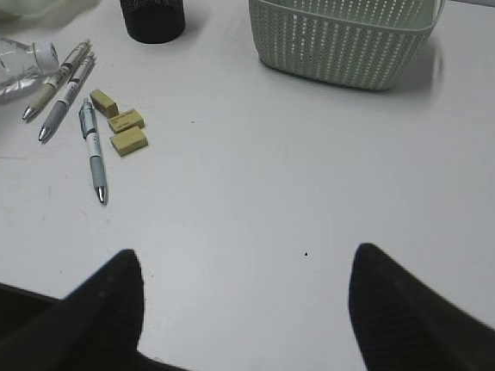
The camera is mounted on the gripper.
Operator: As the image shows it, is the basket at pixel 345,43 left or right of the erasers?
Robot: right
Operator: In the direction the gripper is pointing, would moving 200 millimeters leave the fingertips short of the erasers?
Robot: yes
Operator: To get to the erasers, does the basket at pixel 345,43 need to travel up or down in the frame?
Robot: down
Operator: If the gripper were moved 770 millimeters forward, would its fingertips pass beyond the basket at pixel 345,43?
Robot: yes
